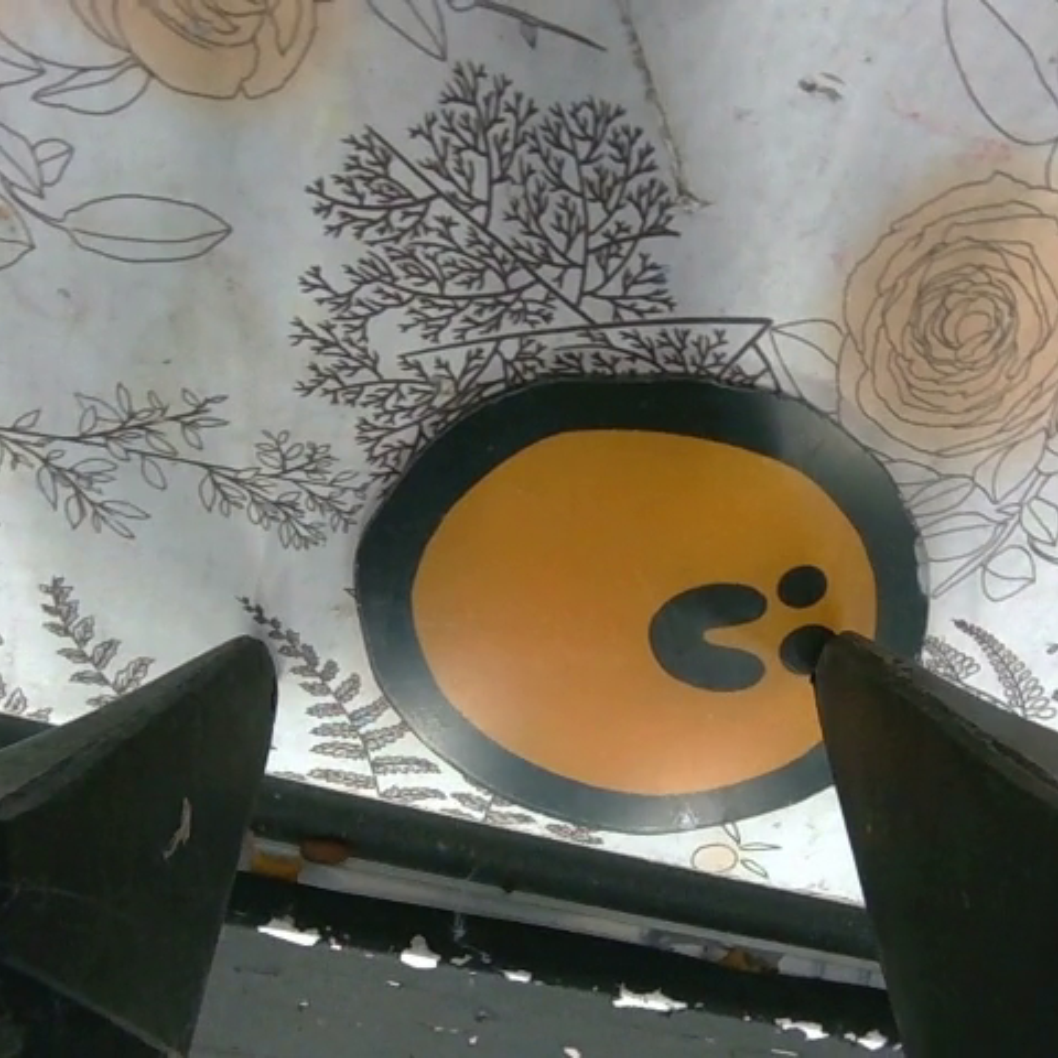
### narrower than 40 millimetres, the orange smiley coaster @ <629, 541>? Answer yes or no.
No

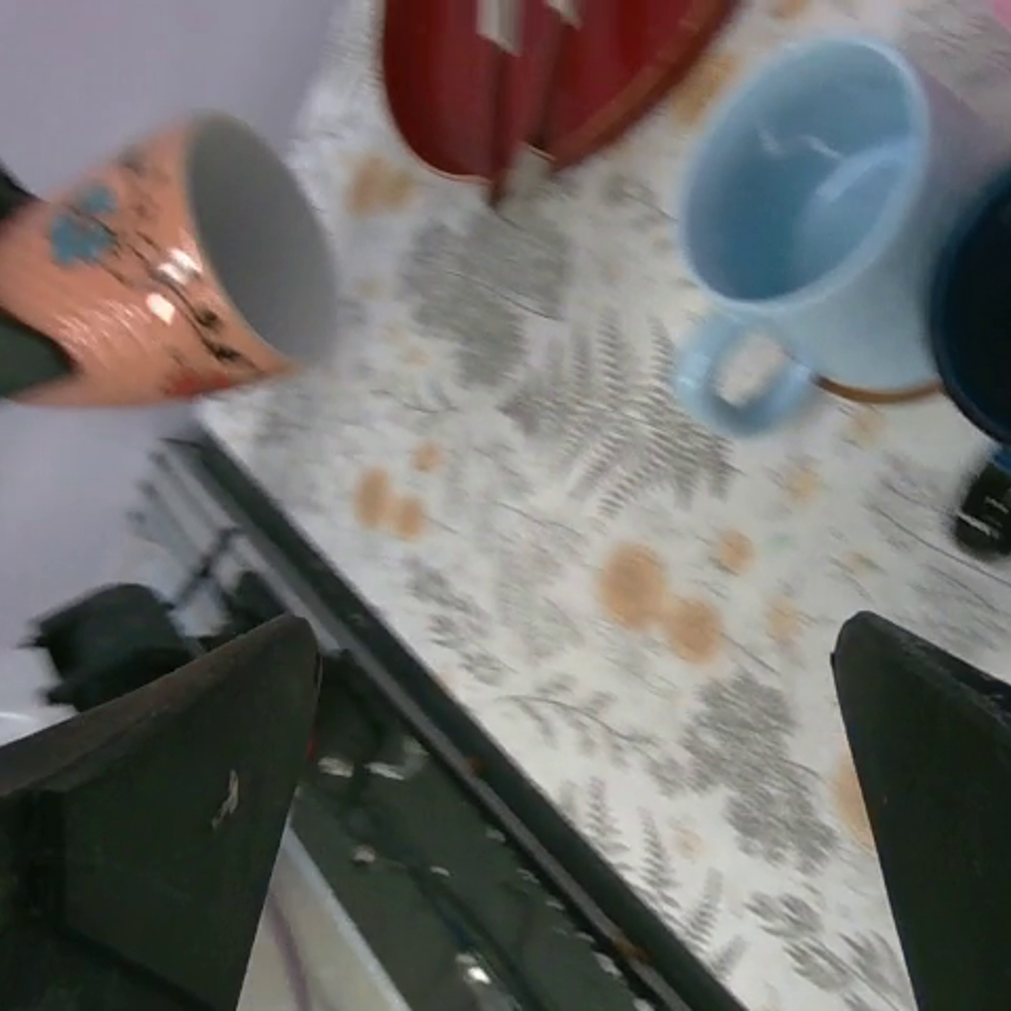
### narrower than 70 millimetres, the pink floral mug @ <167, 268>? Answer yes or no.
No

